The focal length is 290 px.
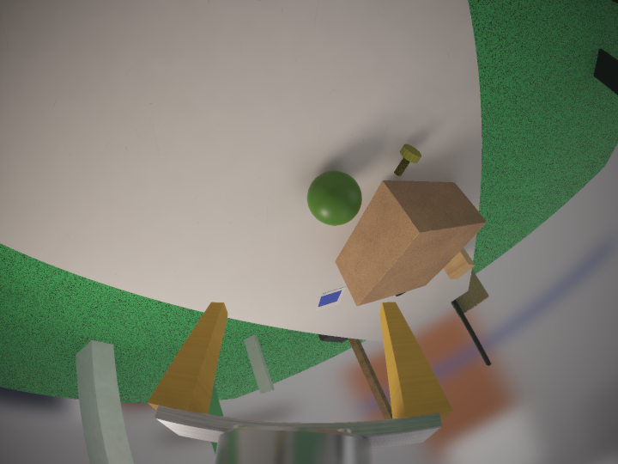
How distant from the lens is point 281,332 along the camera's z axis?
2.683m

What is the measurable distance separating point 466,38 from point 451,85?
5.8 centimetres

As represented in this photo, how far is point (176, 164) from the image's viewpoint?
0.748 ft

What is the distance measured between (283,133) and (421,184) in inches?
8.68

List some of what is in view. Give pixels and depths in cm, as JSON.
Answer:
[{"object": "box", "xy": [406, 238], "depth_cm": 32.2}, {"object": "bolt", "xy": [408, 157], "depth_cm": 30.3}, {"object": "ball", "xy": [334, 198], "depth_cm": 26.9}, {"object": "cube", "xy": [459, 265], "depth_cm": 63.5}]

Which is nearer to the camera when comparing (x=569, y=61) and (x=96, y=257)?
(x=96, y=257)

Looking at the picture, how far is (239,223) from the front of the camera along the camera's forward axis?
1.046 ft

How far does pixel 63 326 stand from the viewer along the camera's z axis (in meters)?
1.352

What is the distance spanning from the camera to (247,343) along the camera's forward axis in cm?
245.4

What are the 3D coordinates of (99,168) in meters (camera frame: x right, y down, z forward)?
(-0.176, -0.053, 0.196)

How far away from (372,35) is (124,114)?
203 mm

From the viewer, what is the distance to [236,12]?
150 millimetres

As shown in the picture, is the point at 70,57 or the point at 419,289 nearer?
the point at 70,57

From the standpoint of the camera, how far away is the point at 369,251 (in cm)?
38.7

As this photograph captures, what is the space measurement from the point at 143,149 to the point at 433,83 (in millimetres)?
279

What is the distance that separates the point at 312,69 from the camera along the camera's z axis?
0.205 meters

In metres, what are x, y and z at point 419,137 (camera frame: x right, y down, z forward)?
(0.129, -0.110, 0.311)

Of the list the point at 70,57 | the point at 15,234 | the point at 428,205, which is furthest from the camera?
the point at 428,205
